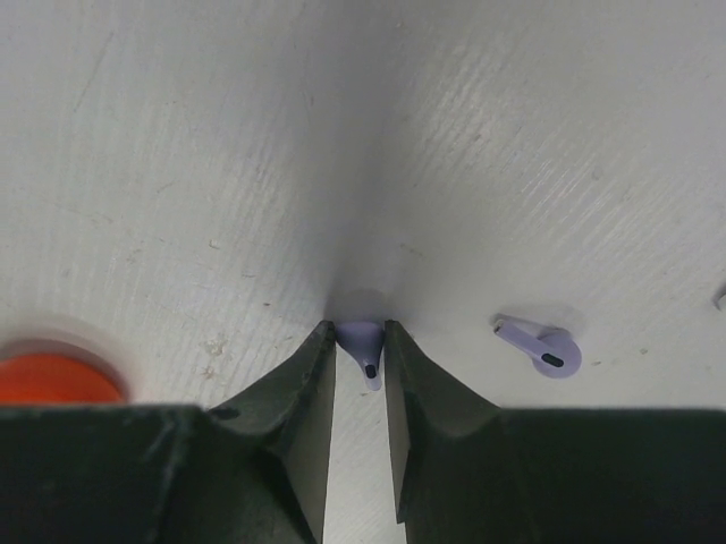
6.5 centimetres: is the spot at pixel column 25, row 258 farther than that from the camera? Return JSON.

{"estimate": true}

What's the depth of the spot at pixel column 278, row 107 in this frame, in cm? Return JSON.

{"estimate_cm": 11.1}

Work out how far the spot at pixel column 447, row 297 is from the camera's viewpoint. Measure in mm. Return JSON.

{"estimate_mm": 144}

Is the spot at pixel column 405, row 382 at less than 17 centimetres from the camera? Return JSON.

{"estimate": true}

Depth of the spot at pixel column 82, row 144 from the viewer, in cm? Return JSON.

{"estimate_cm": 11.5}

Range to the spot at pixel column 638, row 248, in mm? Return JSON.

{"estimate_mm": 135}

